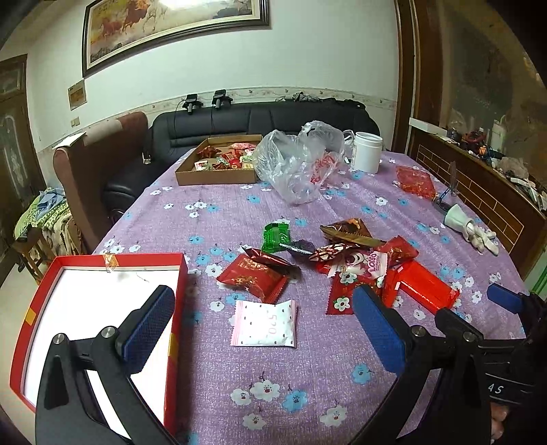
Could you estimate how far the point at (111, 76) is from the camera (cm)? Return JSON.
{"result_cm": 123.8}
Depth to the point at (353, 174), please. [cm] Return JSON.
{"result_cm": 51.7}
Give an estimate of the distance between the point at (353, 174) and the point at (111, 76). [cm] Return JSON.
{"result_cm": 224.7}
Compute the depth of the point at (299, 400) in camera coordinates. [cm] Return JSON.
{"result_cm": 14.0}
Which would the camera see as farther away: the point at (179, 200) or the point at (240, 286)? Return JSON.
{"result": "point at (179, 200)"}
I'd like the distance from the camera to the point at (333, 63). [cm] Return JSON.
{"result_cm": 132.4}
Need depth of the point at (304, 173) from the camera. [cm] Return JSON.
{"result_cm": 43.1}
Report the point-to-point distance between the point at (179, 200) and the point at (304, 173). [cm] Return JSON.
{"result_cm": 27.0}
